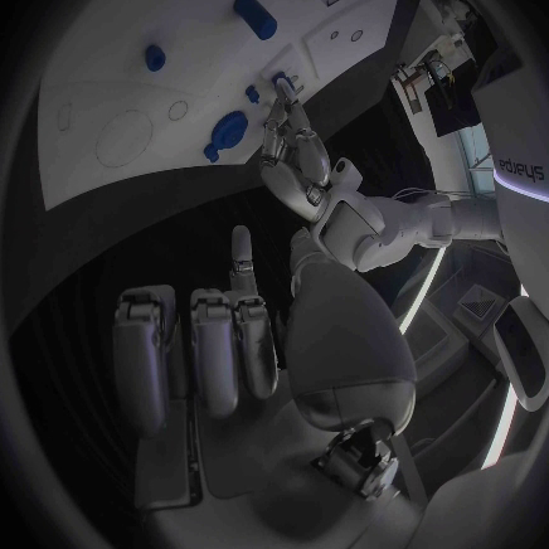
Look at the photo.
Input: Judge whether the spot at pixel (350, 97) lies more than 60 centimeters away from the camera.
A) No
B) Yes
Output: A) No
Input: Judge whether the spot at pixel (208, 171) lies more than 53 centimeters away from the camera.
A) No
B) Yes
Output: A) No
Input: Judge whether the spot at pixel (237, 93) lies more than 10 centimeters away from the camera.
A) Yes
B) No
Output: A) Yes
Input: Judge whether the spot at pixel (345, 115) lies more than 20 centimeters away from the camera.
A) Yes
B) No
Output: A) Yes
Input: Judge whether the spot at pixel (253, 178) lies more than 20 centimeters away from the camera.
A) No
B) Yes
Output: B) Yes
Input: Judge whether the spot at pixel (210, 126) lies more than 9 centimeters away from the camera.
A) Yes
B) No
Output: A) Yes
